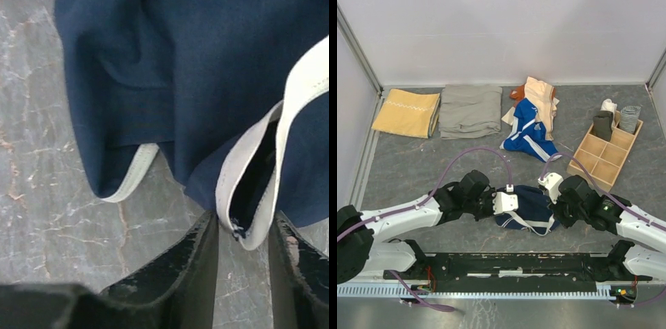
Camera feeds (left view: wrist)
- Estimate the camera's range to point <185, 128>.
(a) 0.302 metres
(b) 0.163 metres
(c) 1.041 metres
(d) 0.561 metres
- b
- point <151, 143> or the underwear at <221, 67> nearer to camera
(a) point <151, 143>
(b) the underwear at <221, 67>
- b
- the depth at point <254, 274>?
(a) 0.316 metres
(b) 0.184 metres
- b
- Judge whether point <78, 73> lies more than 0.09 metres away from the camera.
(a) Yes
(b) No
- a
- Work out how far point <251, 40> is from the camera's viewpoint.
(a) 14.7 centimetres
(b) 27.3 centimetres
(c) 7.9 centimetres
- a
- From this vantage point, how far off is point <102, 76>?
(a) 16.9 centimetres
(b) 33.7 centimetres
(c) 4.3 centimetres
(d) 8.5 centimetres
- a
